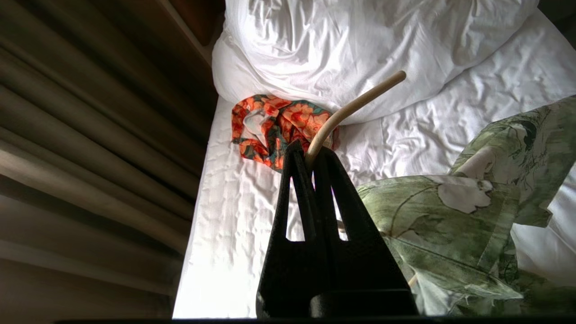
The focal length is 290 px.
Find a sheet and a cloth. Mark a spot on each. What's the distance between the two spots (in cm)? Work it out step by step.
Sheet: pixel (408, 143), depth ≈ 77.5 cm
Cloth: pixel (275, 122), depth ≈ 89.9 cm
Difference across the image ≈ 37.2 cm
Depth difference = 89.9 - 77.5 = 12.4 cm
Distance = √(difference across the image² + depth difference²) = √(37.2² + 12.4²) = 39.2 cm
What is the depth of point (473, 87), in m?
0.766
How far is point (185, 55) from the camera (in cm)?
187.5
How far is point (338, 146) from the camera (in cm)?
89.8
